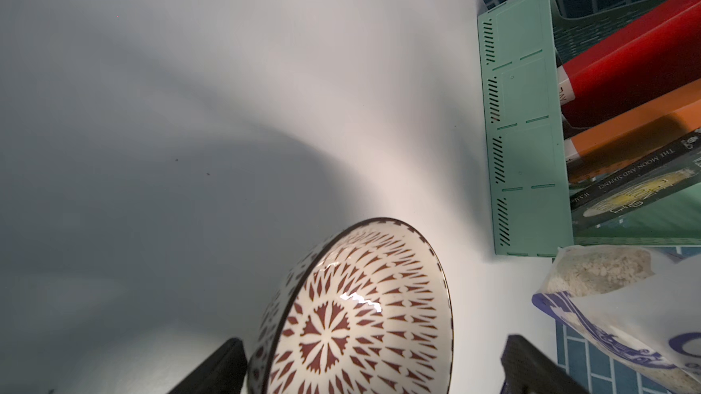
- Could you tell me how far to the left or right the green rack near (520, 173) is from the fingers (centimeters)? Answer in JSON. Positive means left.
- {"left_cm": -18.8}
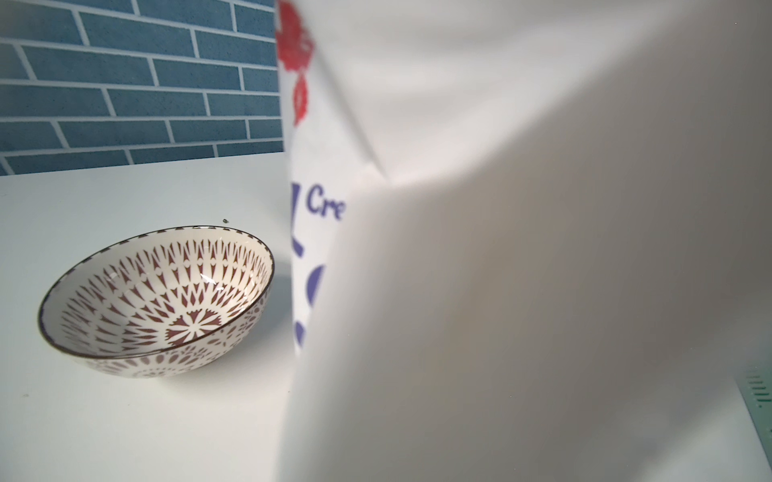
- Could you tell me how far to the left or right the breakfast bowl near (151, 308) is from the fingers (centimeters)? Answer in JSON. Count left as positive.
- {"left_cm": 17.8}
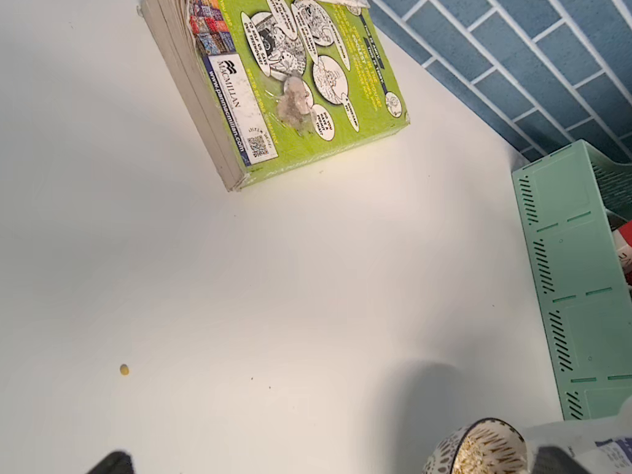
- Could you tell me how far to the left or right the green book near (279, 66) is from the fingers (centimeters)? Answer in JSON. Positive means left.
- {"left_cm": 3.6}
